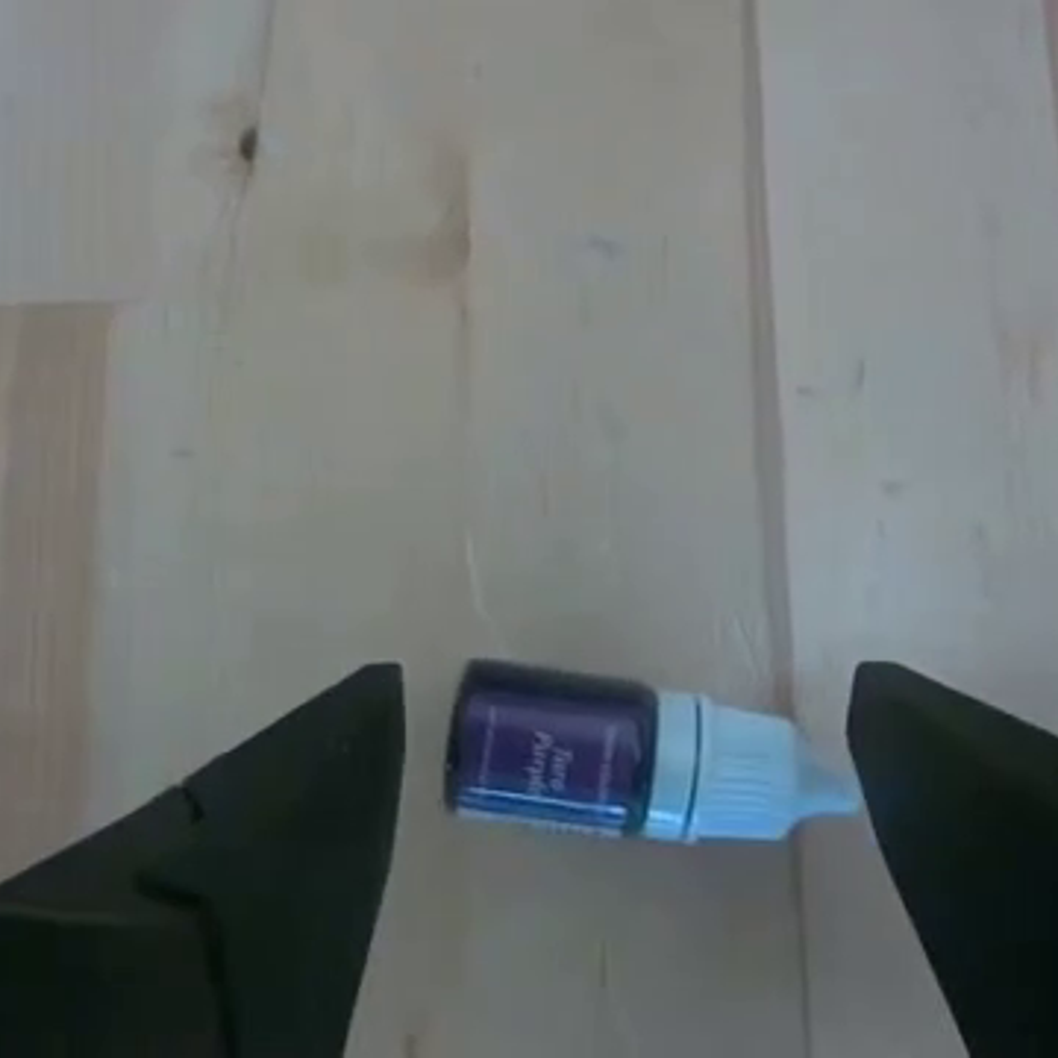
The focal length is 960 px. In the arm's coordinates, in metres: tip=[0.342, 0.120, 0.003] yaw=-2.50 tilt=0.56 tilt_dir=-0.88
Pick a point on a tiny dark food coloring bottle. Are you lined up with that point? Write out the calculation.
Tiny dark food coloring bottle: at (559, 747)
Spot straight below the gripper: (628, 700)
Error right in the picture ≈ -0.008 m
Error up in the picture ≈ -0.005 m
Picture right, in the arm's axes = (cos(yaw), sin(yaw)) = (cos(-2.50), sin(-2.50)) = (-0.801, -0.598)
Picture up, in the arm's axes = (-sin(yaw), cos(yaw)) = (0.598, -0.801)
Move = error right × picture right + error up × picture up = -0.008 × (-0.801, -0.598) + (-0.005) × (0.598, -0.801) = (0.003, 0.009) m
Goal = tip + move = (0.342, 0.120) + (0.003, 0.009) = (0.345, 0.129) m
Length of the move = √(0.003² + 0.009²) = 0.009 m
Lined up (within 0.02 m)? 0.009 < 0.02, so yes
